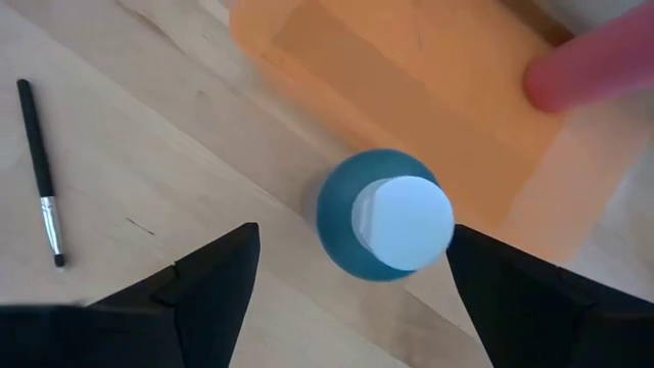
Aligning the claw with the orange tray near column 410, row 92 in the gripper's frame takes 0.057 m right and 0.030 m up.
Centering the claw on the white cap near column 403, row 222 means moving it 0.011 m right and 0.012 m up.
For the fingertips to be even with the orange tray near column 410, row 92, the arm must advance 0.177 m.
